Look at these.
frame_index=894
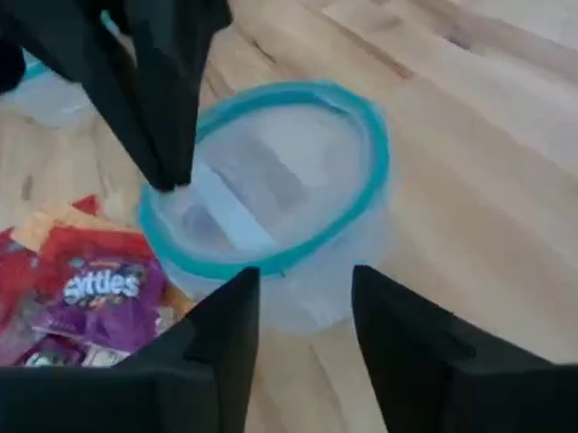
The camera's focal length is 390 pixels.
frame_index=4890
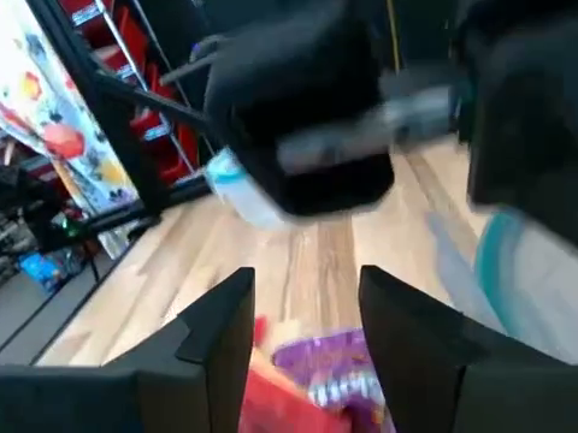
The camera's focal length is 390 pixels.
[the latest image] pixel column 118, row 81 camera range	0.577 m.
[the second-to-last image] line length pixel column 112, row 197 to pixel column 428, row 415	0.323 m.
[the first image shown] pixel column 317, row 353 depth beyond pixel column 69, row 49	0.078 m.
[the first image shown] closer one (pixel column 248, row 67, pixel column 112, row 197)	Pixel column 112, row 197.
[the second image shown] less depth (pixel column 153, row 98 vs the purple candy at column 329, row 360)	The purple candy at column 329, row 360.
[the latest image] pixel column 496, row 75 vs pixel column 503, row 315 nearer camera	Pixel column 496, row 75.
